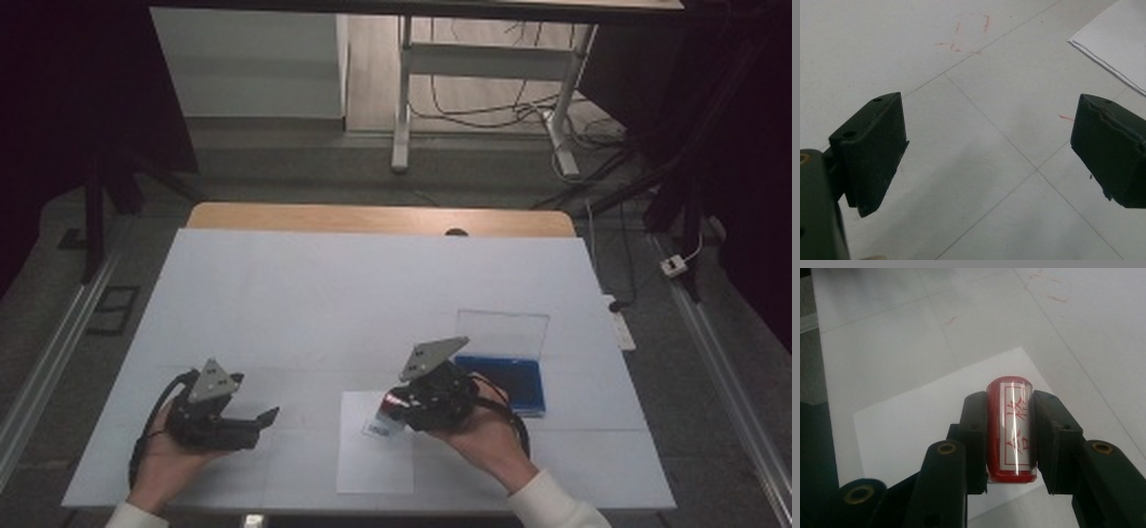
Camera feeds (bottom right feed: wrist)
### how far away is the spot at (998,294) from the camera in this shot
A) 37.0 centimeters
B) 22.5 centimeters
B

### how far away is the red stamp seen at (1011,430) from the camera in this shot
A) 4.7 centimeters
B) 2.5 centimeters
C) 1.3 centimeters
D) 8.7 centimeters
D

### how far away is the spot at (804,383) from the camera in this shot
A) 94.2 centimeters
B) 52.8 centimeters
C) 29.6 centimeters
A

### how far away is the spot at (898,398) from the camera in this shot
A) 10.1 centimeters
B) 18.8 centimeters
B

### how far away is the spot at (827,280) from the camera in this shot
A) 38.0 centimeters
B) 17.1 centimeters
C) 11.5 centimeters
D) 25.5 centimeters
D

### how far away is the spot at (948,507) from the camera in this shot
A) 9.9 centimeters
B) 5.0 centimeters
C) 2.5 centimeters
B

